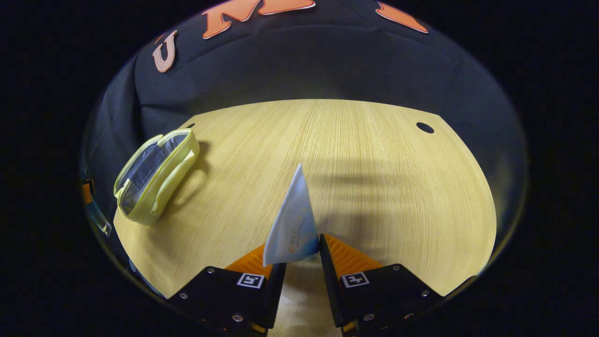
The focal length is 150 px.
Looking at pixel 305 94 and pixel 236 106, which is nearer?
pixel 305 94

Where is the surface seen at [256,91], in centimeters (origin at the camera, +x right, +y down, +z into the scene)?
(-14.9, -31.9, 43.4)

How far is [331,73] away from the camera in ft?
1.09

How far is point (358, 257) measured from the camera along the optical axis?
94 millimetres

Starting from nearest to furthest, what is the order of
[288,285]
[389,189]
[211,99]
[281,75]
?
[288,285] → [389,189] → [281,75] → [211,99]

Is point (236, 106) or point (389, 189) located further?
point (236, 106)

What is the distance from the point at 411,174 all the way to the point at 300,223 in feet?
0.71

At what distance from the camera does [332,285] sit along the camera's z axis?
0.07 m

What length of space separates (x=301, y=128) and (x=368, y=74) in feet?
0.89

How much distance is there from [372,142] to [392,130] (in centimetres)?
8.3

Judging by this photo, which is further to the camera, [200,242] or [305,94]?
[305,94]

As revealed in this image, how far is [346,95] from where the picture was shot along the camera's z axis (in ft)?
1.30

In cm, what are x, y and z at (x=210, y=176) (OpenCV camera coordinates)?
(-18.1, 0.8, 26.9)

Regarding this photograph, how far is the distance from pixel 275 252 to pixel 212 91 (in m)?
0.63

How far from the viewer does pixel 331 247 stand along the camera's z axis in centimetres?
11.6

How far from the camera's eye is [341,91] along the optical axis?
0.38 meters

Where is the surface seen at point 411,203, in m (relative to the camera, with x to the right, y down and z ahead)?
(0.164, 0.051, 0.173)

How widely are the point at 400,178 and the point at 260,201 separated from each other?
8.86 inches

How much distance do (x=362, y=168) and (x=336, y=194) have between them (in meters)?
0.07

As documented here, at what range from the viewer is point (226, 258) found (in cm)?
15.7

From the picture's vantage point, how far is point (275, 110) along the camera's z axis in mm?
415

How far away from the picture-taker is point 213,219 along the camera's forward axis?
20.2 cm

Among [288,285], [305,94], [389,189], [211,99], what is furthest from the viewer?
[211,99]
